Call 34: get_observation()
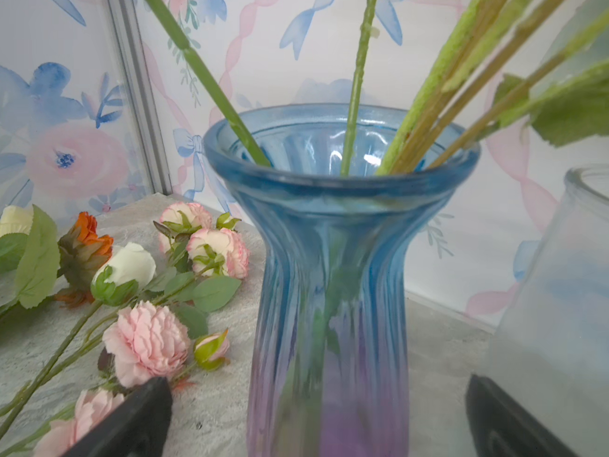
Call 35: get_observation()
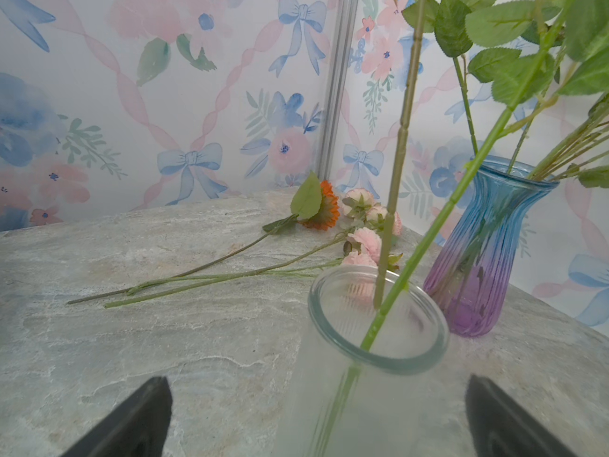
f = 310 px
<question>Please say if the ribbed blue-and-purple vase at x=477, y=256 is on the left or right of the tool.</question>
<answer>Right</answer>
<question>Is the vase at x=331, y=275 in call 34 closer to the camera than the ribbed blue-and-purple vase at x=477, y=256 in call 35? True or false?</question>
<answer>True</answer>
